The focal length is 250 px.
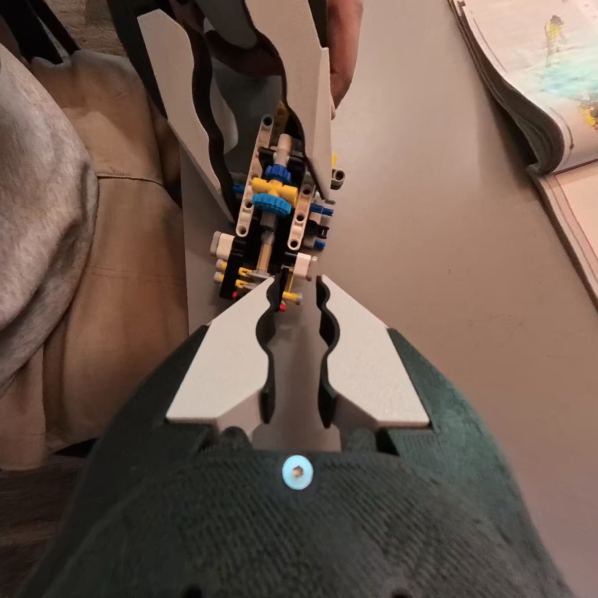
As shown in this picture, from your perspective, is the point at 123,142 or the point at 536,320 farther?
the point at 123,142

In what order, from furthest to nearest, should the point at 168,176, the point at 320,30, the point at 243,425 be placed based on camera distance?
the point at 168,176
the point at 320,30
the point at 243,425

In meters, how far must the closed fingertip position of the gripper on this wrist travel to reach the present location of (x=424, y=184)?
0.135

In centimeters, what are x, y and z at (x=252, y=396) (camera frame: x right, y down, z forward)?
(-1.3, 2.7, 6.9)

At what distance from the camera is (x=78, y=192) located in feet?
0.621

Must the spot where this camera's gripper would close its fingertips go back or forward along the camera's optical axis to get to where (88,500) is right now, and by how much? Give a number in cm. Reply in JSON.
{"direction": "back", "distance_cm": 10.3}

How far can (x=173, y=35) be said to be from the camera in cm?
12.2

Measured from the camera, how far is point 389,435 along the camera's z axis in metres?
0.061

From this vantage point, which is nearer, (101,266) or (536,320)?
(536,320)

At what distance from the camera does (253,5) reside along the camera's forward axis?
110mm

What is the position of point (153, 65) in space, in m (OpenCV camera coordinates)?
(-0.075, -0.119, 0.128)

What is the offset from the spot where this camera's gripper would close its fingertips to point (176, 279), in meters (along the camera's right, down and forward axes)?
(-0.111, -0.003, 0.075)

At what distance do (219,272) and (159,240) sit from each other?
11.2cm

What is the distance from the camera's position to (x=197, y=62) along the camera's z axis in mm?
127

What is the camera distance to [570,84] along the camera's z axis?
0.626 ft

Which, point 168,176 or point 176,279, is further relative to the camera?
point 168,176

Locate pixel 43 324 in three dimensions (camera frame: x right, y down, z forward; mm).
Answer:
(-194, 19, 191)

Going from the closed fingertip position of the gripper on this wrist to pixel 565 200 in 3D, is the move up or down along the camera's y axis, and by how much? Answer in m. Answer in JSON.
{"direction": "up", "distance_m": 0.063}

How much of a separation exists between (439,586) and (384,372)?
0.145 feet

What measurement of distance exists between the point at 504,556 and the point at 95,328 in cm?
26.6

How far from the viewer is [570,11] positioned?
0.220 meters

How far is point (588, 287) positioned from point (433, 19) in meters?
0.261

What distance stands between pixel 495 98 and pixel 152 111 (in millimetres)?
314

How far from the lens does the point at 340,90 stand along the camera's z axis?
0.145 m

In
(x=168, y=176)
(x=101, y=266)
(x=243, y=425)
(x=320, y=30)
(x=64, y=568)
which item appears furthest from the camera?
(x=168, y=176)

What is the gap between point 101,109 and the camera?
9.18 inches

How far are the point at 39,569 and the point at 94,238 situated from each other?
0.234m
